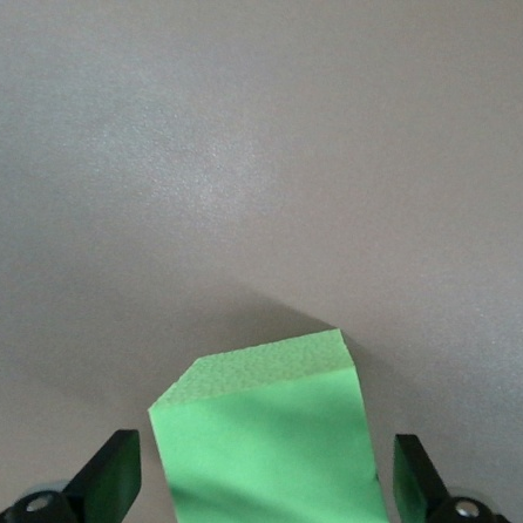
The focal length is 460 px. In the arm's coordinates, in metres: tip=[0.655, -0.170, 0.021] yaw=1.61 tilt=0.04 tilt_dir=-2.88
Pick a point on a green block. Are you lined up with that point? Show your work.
Green block: pixel (269, 463)
Spot straight below the gripper: (267, 458)
Gap right in the picture ≈ 0.004 m
Gap up in the picture ≈ 0.014 m
Picture right, in the arm's axes = (cos(yaw), sin(yaw)) = (cos(1.61), sin(1.61)) = (-0.039, 0.999)
Picture up, in the arm's axes = (-sin(yaw), cos(yaw)) = (-0.999, -0.039)
Move = gap right × picture right + gap up × picture up = 0.004 × (-0.039, 0.999) + 0.014 × (-0.999, -0.039) = (-0.014, 0.003) m
Goal = tip + move = (0.655, -0.170) + (-0.014, 0.003) = (0.641, -0.167) m
Distance to move = √((-0.014)² + 0.003²) = 0.014 m
Lined up (within 0.02 m)? 0.014 < 0.02, so yes
